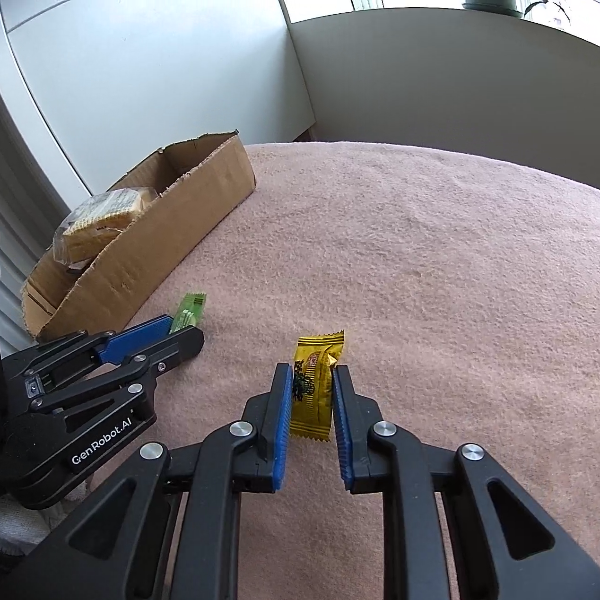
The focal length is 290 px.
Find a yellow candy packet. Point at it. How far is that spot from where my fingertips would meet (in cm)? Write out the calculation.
Where the fingertips would meet: at (310, 379), depth ≈ 12.9 cm
Yellow candy packet: at (314, 386), depth ≈ 11.8 cm
Forward = object depth - fingertip depth = 11.8 - 12.9 = -1.1 cm
Right of the fingertips ≈ 0.2 cm
Down from the fingertips ≈ 0.0 cm
Total distance = sqrt(forward^2 + right^2 + down^2) = sqrt((-1.1)^2 + 0.2^2 + 0.0^2) = 1.1 cm
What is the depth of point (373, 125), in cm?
65.4
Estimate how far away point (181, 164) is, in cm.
32.5
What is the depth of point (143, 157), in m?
0.36
